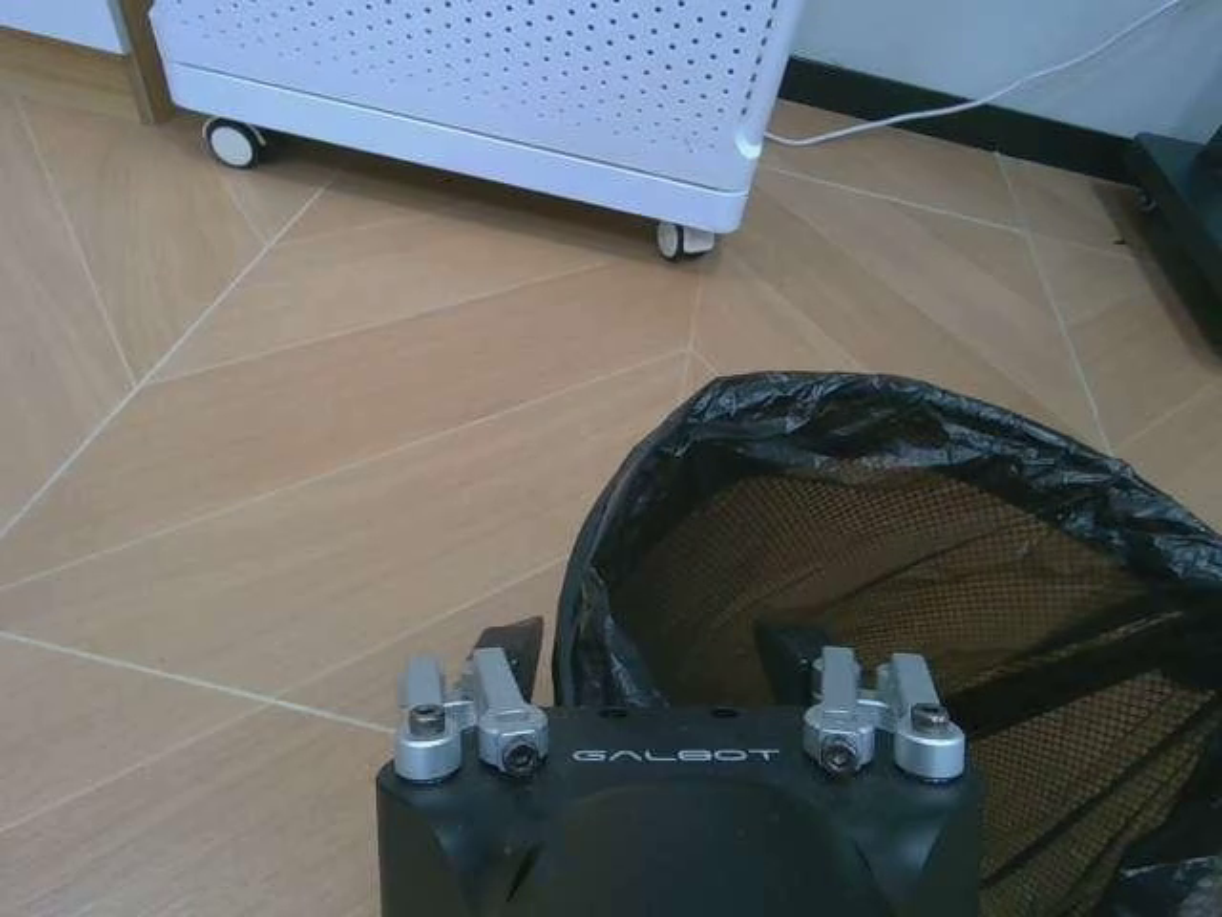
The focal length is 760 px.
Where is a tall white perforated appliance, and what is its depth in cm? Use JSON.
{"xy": [497, 77], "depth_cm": 65.2}
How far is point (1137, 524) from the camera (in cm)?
26.4
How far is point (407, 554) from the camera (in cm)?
50.4
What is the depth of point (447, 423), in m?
0.586
